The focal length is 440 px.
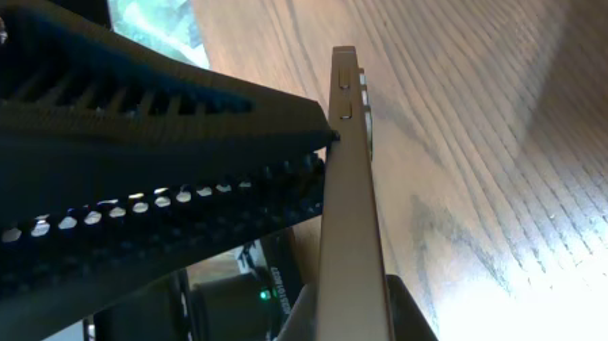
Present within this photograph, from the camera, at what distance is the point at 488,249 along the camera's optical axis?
0.21 m

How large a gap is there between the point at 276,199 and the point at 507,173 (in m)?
0.14

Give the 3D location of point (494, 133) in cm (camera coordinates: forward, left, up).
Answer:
(19.8, -8.9, 1.7)

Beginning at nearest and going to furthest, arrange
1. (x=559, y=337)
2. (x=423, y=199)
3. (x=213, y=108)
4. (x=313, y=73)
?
(x=213, y=108), (x=559, y=337), (x=423, y=199), (x=313, y=73)

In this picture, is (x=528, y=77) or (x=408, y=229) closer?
(x=528, y=77)

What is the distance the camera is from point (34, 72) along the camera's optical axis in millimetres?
86

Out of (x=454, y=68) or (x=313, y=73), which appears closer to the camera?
(x=454, y=68)

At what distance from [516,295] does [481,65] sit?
108 millimetres

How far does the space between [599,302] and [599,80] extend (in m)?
0.09

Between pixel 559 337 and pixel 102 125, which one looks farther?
pixel 559 337

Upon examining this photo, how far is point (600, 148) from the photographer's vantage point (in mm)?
156

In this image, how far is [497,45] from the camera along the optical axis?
193mm

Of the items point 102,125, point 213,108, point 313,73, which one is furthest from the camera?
point 313,73

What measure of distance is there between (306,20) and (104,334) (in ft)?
0.90

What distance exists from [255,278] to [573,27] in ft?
1.04

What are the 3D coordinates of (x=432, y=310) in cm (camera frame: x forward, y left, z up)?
(24.6, -7.3, -7.9)

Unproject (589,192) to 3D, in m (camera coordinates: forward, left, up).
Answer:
(0.161, -0.110, -0.009)

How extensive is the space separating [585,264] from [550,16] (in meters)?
0.10

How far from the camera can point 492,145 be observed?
20.0 cm

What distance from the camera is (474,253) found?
0.21 m

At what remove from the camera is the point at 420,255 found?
251 mm

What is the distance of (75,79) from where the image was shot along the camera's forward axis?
0.280 feet

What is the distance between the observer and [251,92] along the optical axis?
86 mm
